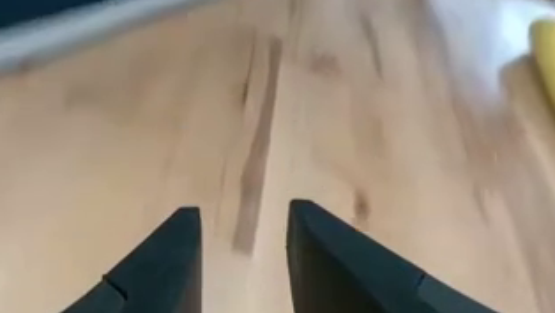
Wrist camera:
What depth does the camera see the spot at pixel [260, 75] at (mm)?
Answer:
about 346 mm
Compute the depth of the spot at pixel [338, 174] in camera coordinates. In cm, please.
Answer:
about 29.9 cm
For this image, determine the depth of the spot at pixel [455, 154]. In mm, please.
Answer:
about 353 mm
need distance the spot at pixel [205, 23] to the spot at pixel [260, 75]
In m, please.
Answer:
about 0.058 m
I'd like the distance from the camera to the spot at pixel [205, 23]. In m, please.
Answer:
about 0.370 m
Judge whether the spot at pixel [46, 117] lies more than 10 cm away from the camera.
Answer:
yes
